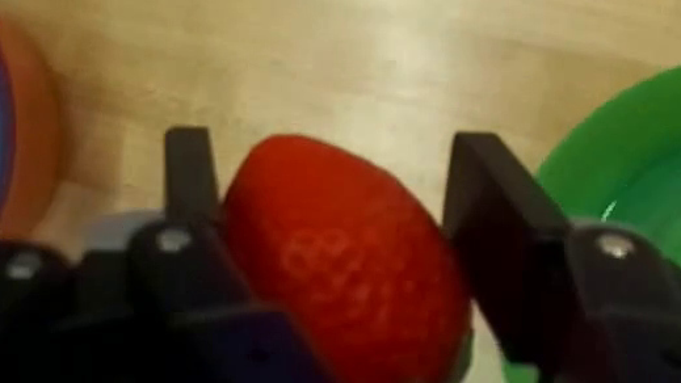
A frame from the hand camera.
depth at point <547, 36>: 0.28 meters.
point <533, 40> camera depth: 0.29 meters.
the orange bowl at <30, 123> camera range: 0.29 meters.
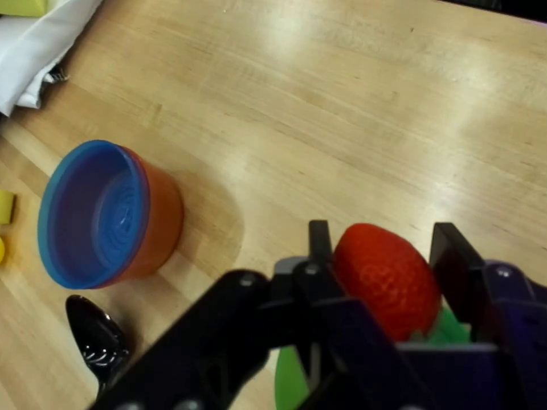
depth at the orange bowl at <163, 222>: 0.34 meters.
point <355, 248> camera depth: 0.16 meters.
point <250, 147> camera range: 0.35 meters.
